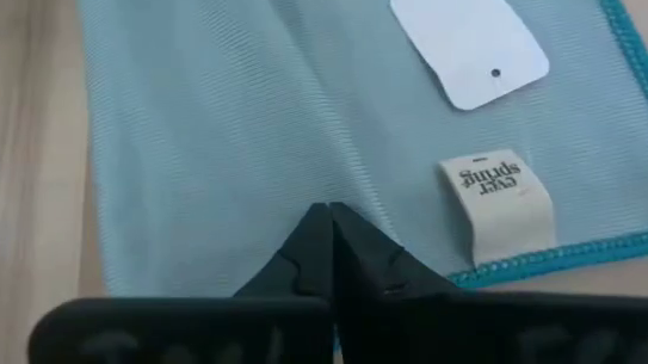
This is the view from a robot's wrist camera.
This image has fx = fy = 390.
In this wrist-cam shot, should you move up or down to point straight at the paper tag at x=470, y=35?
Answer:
up
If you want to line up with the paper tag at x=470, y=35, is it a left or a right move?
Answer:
right
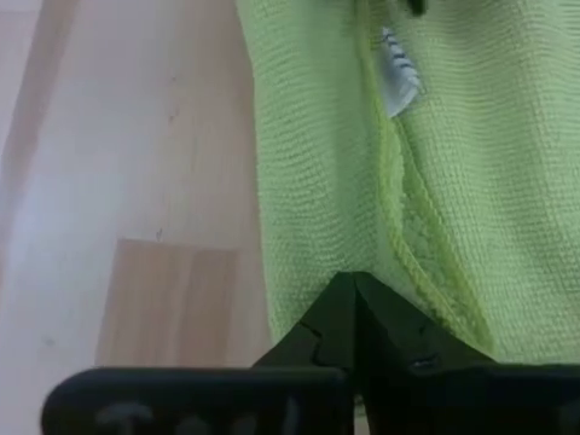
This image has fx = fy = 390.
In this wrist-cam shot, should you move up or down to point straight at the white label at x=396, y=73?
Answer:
up
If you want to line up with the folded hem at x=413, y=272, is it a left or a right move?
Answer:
right
